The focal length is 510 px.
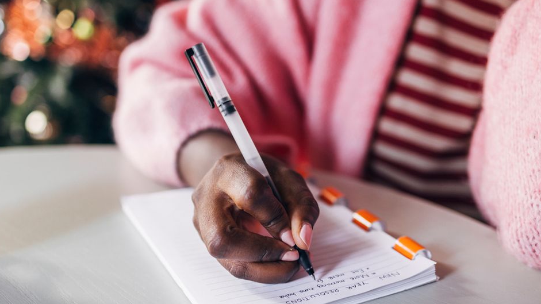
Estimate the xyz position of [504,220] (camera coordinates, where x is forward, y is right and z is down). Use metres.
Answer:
(0.44, 0.20, 0.06)

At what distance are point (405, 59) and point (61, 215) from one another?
1.54ft

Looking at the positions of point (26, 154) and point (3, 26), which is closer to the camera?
point (26, 154)

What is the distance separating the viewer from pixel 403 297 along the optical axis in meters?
0.38

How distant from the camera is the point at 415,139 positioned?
0.71 meters

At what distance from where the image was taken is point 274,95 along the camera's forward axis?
717 mm

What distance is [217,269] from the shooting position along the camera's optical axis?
0.40 metres

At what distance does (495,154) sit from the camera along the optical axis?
469 mm

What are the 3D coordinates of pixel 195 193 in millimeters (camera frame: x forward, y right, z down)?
(432, -63, 36)

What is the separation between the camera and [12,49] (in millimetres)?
1358

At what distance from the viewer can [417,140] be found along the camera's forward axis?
0.71 metres

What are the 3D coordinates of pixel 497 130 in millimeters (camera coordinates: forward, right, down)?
(467, 210, -20)

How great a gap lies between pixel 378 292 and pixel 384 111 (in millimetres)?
377

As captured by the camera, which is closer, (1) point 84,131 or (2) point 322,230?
(2) point 322,230

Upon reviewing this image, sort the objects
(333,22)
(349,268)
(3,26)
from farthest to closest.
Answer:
(3,26) > (333,22) > (349,268)

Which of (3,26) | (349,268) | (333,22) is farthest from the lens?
(3,26)

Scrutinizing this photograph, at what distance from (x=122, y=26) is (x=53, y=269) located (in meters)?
1.12

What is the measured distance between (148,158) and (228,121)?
22cm

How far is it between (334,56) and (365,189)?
0.68 ft

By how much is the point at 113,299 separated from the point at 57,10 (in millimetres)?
1190

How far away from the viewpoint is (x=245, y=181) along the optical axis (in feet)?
1.26

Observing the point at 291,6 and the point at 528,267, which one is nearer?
the point at 528,267

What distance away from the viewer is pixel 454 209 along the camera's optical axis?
75 centimetres
